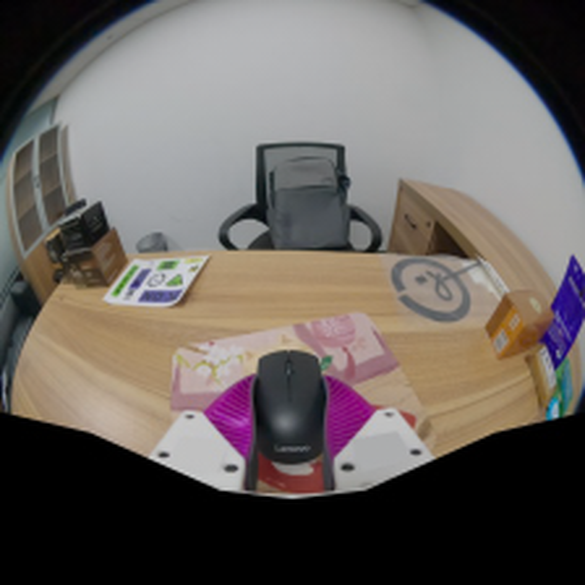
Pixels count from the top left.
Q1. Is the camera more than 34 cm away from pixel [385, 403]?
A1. no

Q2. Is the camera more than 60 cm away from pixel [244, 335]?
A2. no

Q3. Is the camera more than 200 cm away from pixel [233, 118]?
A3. no

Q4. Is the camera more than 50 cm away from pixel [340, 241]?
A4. yes

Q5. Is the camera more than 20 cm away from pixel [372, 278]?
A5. yes

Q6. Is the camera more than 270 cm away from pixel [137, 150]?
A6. no

